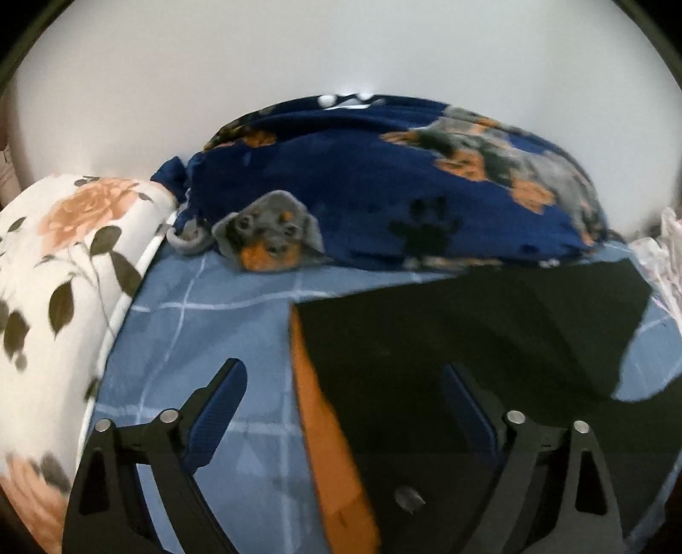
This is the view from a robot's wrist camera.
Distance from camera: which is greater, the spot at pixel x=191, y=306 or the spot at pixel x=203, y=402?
the spot at pixel x=191, y=306

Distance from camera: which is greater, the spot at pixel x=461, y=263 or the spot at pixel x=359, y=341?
the spot at pixel x=461, y=263

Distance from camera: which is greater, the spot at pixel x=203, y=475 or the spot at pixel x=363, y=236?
the spot at pixel x=363, y=236

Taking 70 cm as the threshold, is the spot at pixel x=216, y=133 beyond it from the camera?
no

